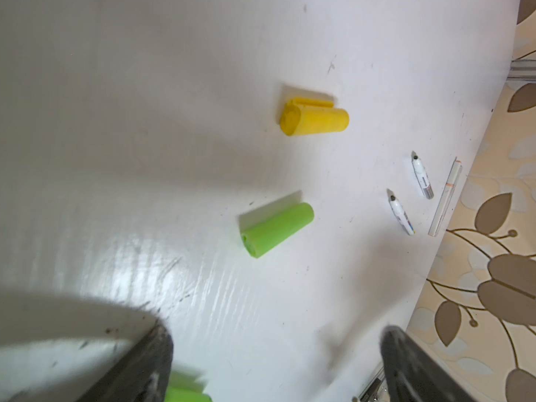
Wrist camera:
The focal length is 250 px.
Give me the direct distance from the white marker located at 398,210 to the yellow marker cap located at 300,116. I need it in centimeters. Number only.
19
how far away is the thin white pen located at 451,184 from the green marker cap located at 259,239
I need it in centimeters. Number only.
45
